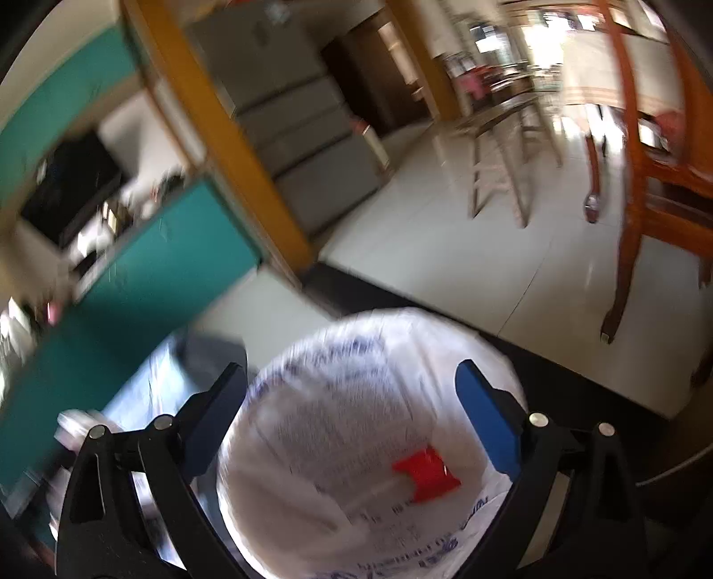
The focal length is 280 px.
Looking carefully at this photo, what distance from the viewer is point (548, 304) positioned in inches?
26.83

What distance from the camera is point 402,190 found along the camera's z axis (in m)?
1.812

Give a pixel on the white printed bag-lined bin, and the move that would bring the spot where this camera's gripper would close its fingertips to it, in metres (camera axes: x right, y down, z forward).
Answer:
(356,422), offset (0.003, 0.141, 0.205)

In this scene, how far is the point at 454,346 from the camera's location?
0.223 metres

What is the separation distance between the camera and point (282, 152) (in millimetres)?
1511

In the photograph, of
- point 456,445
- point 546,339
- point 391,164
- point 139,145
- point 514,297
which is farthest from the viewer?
point 391,164

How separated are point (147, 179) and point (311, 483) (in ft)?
7.496

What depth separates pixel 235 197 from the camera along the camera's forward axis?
1074mm

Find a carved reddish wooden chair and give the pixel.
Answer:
[646, 178]

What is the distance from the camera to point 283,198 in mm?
1604

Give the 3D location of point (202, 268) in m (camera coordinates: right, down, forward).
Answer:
(-0.984, -0.131, 1.593)

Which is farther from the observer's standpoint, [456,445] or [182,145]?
[182,145]

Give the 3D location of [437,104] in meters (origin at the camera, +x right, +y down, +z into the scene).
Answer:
(1.189, -2.607, 3.119)

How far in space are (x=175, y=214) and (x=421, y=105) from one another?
4.454 meters

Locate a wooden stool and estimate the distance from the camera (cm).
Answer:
(512, 187), 90.7 cm

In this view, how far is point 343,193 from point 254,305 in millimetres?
963

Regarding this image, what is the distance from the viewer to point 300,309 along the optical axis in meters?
1.261

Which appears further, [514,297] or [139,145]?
[139,145]

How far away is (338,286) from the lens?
4.124 feet

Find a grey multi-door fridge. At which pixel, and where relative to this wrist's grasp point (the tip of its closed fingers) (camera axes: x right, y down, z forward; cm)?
(303, 134), offset (-31.8, -102.5, 140.7)

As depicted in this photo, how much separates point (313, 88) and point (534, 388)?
6.399 feet
